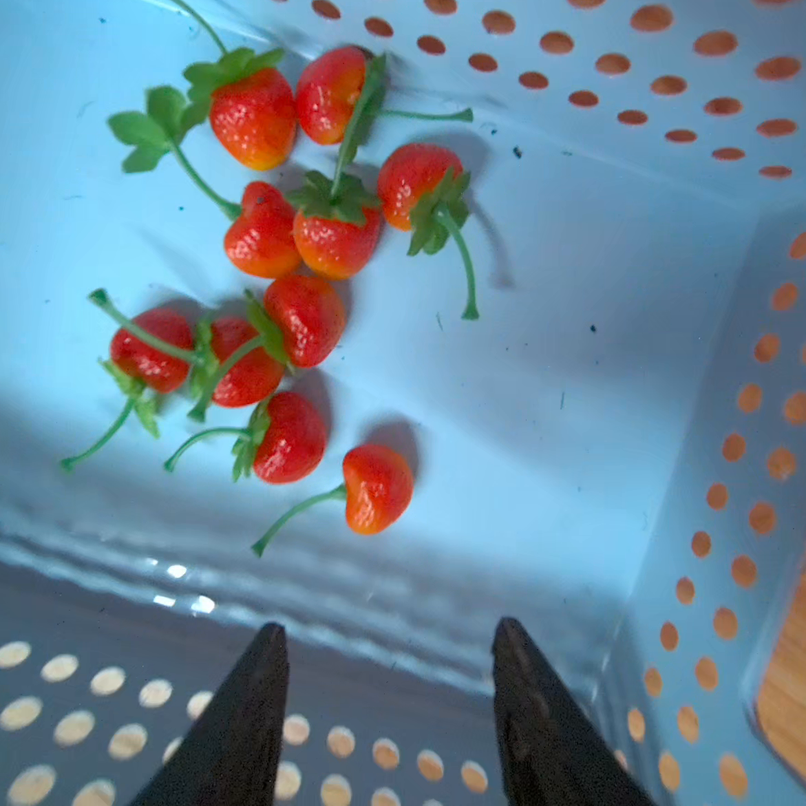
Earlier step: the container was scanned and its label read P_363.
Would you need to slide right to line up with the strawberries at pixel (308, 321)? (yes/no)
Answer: No.
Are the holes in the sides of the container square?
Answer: No, they are round
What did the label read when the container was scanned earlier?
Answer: P_363
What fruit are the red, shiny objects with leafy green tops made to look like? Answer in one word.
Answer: Strawberries
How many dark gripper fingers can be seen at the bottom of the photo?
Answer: Two gripper fingers
